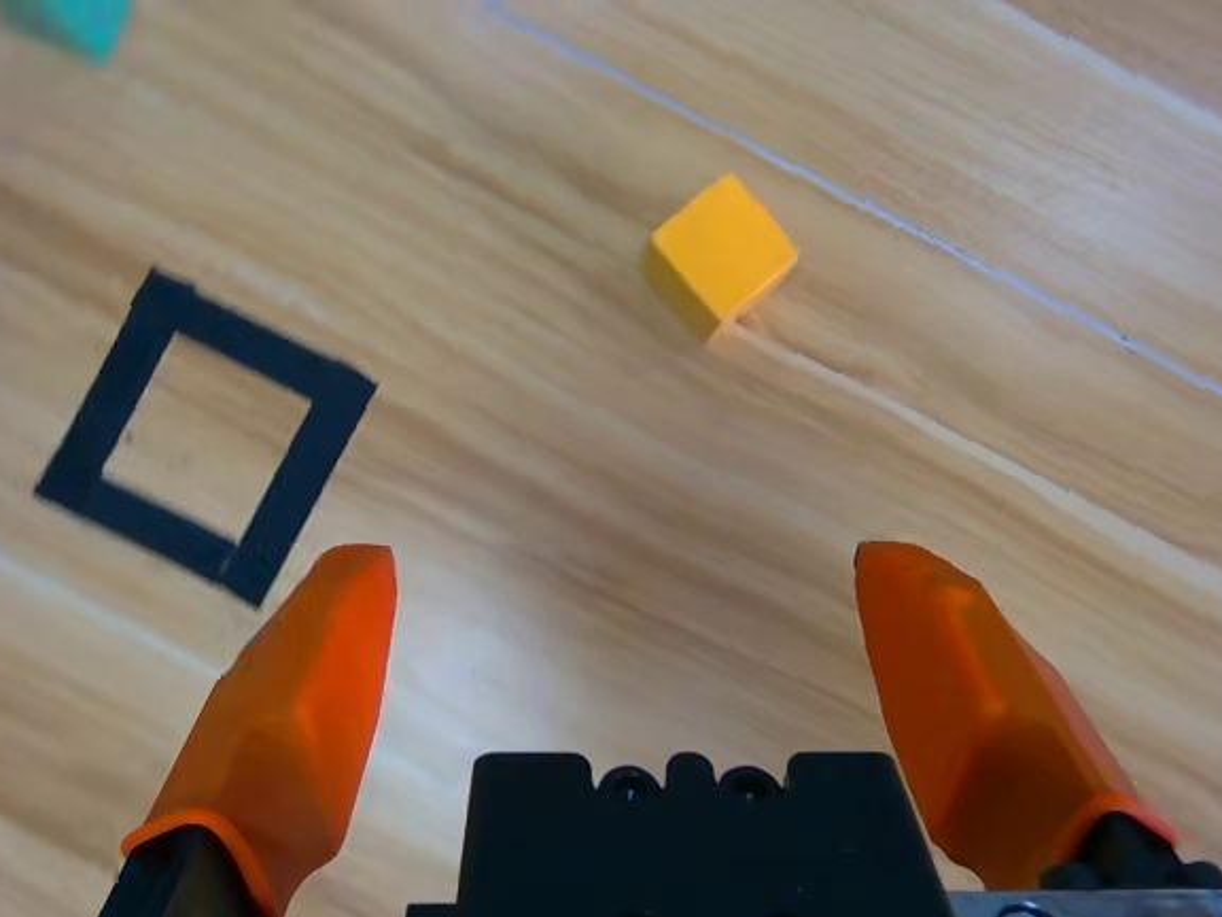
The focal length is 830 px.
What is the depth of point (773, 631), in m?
0.332
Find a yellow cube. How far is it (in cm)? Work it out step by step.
Pixel: (718, 255)
Endpoints: (681, 211), (755, 301)
Apparent size = √((755 - 681)² + (301 - 211)²) = 117 px
Physical size ≈ 4.1 cm
Distance from the camera = focal length · physical size / apparent size = 830 · 4.1 / 117 = 29.1 cm
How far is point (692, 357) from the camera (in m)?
0.333
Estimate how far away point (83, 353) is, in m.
0.329
